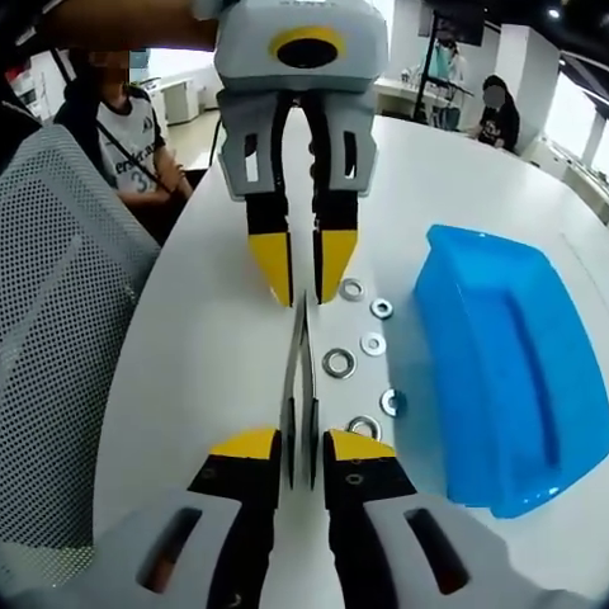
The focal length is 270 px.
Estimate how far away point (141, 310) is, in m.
0.166
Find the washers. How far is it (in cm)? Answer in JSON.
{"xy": [338, 363], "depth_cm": 15.3}
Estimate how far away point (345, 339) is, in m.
0.162
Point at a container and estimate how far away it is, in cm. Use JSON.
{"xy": [513, 368], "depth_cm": 15.0}
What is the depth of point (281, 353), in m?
0.155
